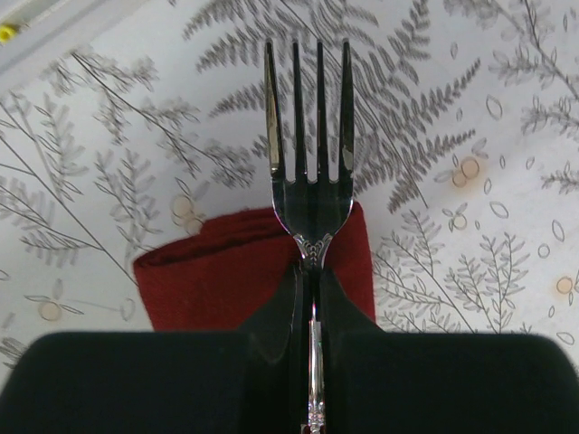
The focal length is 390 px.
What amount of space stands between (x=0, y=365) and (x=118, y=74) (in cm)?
14.2

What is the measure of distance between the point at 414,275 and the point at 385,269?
1.4cm

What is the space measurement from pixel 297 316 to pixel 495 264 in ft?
0.411

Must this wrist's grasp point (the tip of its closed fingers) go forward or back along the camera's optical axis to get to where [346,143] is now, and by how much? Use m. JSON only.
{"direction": "back", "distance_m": 0.021}

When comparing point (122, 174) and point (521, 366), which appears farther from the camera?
point (122, 174)

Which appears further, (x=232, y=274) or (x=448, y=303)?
(x=448, y=303)

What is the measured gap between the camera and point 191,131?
0.528 ft

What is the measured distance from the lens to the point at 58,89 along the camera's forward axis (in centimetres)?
15.7

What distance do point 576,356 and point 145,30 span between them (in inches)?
9.83

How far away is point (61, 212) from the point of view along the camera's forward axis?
0.168 m

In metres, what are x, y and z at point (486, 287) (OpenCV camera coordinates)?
(0.093, 0.033, 0.177)

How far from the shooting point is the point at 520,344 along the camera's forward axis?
3.2 centimetres

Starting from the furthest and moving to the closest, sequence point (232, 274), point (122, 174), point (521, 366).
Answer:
point (122, 174) > point (232, 274) > point (521, 366)

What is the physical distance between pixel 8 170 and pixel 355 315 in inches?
6.06

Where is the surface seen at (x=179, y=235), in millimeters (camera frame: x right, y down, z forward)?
(-47, 8, 171)

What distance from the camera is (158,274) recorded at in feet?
0.466

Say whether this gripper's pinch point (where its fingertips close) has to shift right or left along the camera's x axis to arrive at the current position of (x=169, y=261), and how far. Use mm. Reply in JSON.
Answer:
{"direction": "left", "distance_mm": 53}

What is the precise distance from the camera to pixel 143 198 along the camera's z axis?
16.7 cm

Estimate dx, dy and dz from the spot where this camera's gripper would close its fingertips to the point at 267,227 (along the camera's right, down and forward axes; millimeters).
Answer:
(-18, -16, 6)

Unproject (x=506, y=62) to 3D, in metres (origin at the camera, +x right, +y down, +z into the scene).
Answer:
(0.090, -0.064, 0.154)

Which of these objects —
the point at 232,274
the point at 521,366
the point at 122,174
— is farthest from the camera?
the point at 122,174

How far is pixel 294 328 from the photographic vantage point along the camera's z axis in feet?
0.276

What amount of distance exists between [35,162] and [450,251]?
0.180 meters

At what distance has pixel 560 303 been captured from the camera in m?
0.179

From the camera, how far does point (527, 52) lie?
0.501ft

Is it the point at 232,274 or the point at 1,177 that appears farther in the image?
the point at 1,177

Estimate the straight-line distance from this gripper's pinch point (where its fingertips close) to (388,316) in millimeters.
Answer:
55
